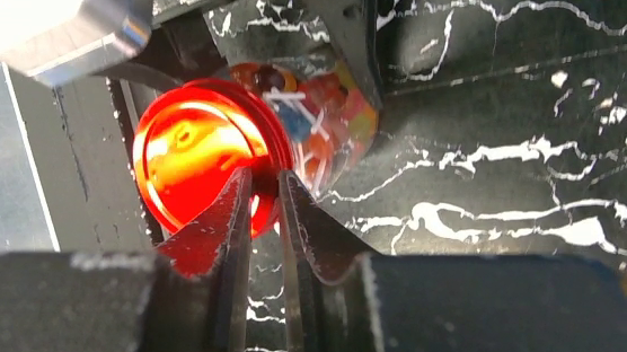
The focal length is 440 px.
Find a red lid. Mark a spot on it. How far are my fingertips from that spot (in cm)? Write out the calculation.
Where the fingertips would meet: at (265, 178), depth ≈ 14.9 cm
Red lid: at (206, 128), depth ≈ 16.3 cm
Ahead = object depth − fingertip depth = 16.3 − 14.9 = 1.4 cm
Right of the fingertips ≈ -2.2 cm
Down from the fingertips ≈ -1.7 cm
Total distance = √(ahead² + right² + down²) = √(1.4² + (-2.2)² + (-1.7)²) = 3.1 cm
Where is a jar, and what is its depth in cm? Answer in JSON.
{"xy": [297, 115], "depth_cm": 18.0}
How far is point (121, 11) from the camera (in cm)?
11.3
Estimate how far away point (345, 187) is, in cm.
28.0
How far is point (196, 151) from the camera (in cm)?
16.6
